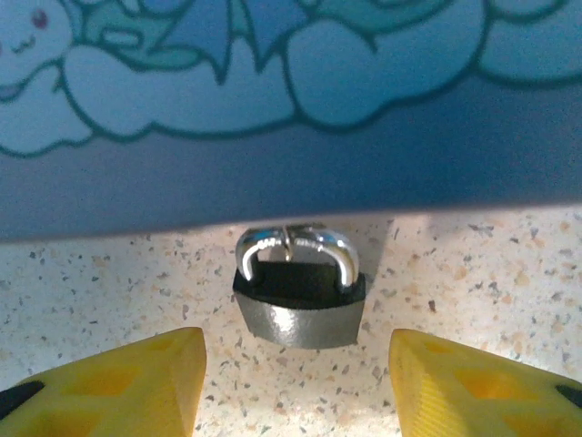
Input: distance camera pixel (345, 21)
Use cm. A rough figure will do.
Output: 3
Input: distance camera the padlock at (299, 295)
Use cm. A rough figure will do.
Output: 8
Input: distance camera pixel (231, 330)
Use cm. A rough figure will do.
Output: 11
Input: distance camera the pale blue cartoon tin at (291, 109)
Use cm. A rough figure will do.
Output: 4
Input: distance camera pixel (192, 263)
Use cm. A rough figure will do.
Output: 12
